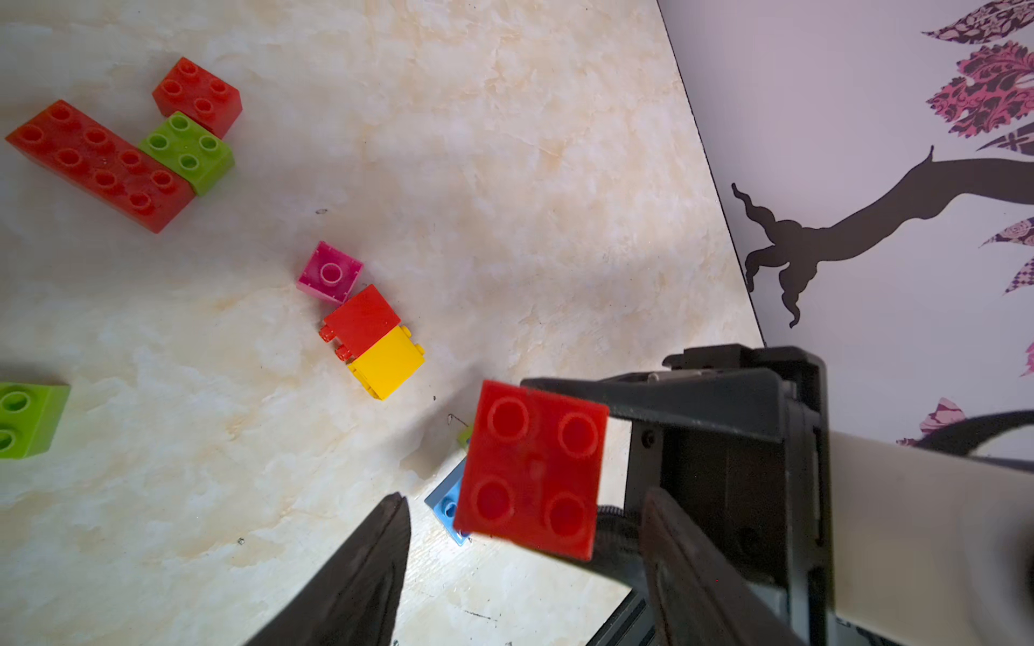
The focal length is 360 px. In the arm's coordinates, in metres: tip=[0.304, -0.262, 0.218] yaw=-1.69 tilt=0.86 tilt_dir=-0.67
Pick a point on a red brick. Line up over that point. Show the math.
Red brick: at (532, 467)
Spot straight below the gripper: (521, 514)
Offset right in the picture ≈ -0.006 m (measured parallel to the ground, though from here the point appears right of the landing spot)
Offset up in the picture ≈ 0.012 m
Picture right, in the arm's axes = (cos(yaw), sin(yaw)) = (cos(-1.69), sin(-1.69)) = (-0.119, -0.993)
Picture up, in the arm's axes = (-sin(yaw), cos(yaw)) = (0.993, -0.119)
Move = offset right · picture right + offset up · picture up = -0.006 · (-0.119, -0.993) + 0.012 · (0.993, -0.119) = (0.013, 0.005) m
Goal = tip + move = (0.304, -0.262) + (0.013, 0.005) = (0.317, -0.257) m
Distance to move = √(0.013² + 0.005²) = 0.014 m
Already lined up (within 0.02 m)? 0.014 < 0.02, so yes
